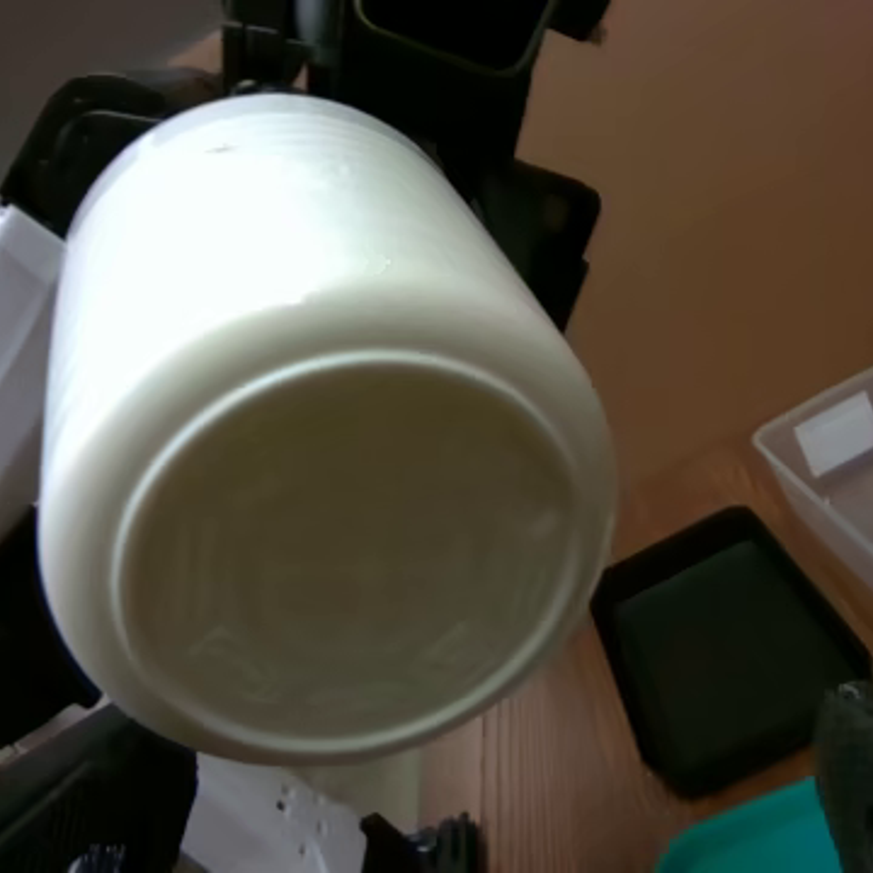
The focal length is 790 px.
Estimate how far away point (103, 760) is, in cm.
7.3
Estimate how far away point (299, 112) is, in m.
0.113
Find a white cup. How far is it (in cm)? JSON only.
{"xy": [328, 476], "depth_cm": 6.7}
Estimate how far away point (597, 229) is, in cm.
88.9
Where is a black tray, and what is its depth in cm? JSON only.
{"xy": [726, 638], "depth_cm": 70.5}
